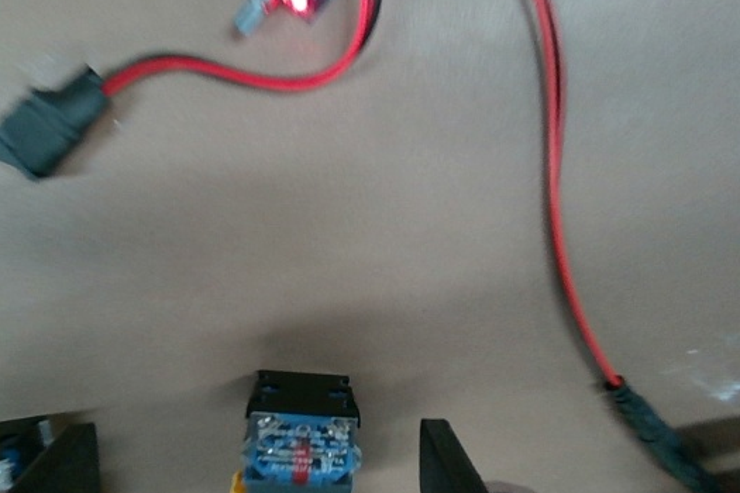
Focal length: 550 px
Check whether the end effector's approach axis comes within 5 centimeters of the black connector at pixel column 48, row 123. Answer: Nope
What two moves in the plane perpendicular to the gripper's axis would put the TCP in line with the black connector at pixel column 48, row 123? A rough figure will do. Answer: 6 centimeters left and 9 centimeters up
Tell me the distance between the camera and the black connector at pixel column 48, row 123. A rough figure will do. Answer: 16 centimeters
